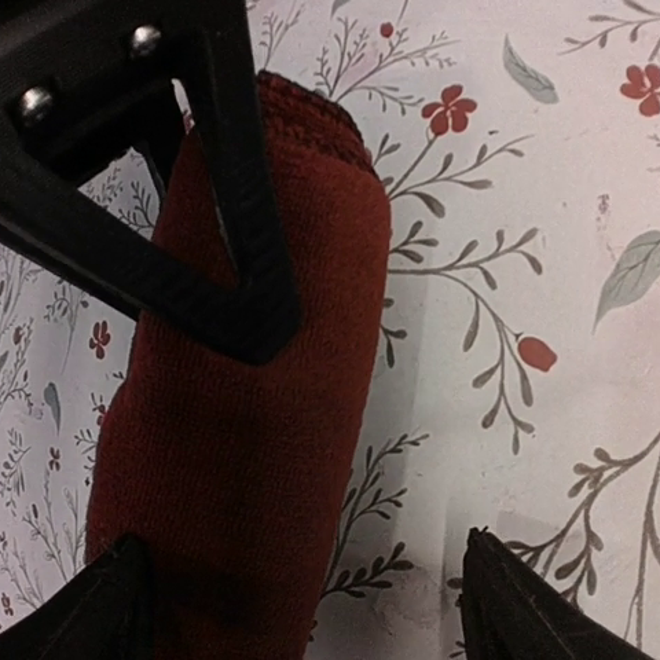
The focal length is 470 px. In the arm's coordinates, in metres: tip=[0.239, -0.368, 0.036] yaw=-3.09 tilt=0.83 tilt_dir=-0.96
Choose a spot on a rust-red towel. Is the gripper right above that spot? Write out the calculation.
Rust-red towel: at (224, 457)
Where the gripper would land: (312, 557)
Error right in the picture ≈ -0.011 m
Error up in the picture ≈ 0.024 m
Picture right, in the arm's axes = (cos(yaw), sin(yaw)) = (cos(-3.09), sin(-3.09)) = (-0.999, -0.052)
Picture up, in the arm's axes = (-sin(yaw), cos(yaw)) = (0.052, -0.999)
Move = error right × picture right + error up × picture up = -0.011 × (-0.999, -0.052) + 0.024 × (0.052, -0.999) = (0.012, -0.023) m
Goal = tip + move = (0.239, -0.368) + (0.012, -0.023) = (0.251, -0.391) m
Distance to move = √(0.012² + (-0.023)²) = 0.026 m
Lined up (within 0.02 m)? 0.026 ≥ 0.02, so no
